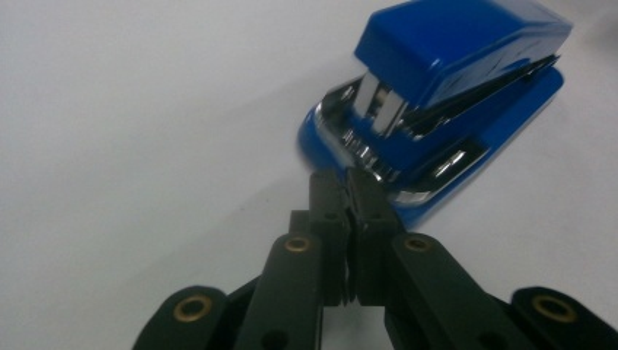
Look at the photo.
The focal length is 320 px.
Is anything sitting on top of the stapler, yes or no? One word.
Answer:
No
Now find how far the surface at (187, 204) is from the blue stapler at pixel (443, 94).
Answer:
8.6 cm
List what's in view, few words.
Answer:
Blue stapler, black gripper fingers, white surface
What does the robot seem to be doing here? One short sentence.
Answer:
It seems to be moving its closed gripper up to a blue stapler, maybe to push it or pick it up.
